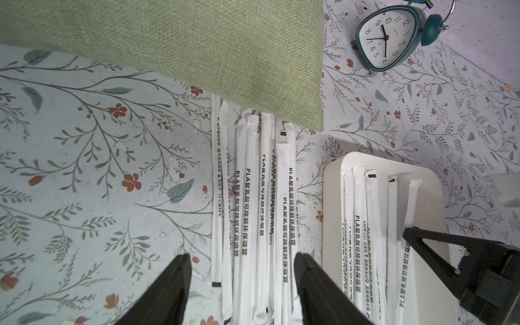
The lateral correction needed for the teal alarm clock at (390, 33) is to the right.
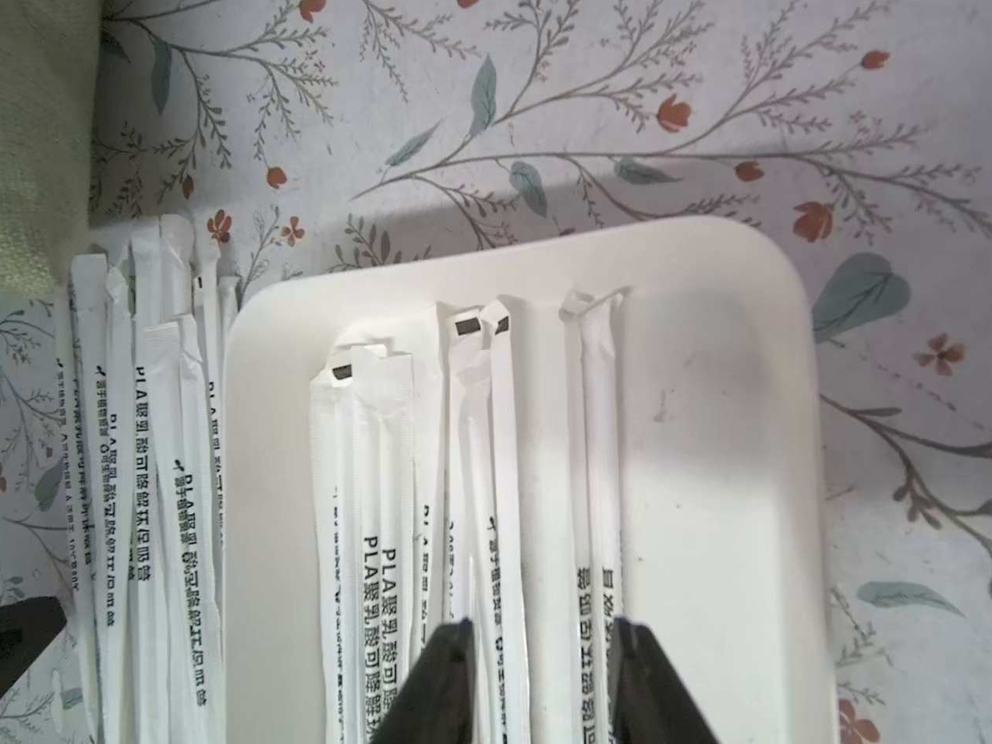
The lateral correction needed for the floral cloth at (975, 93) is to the right.
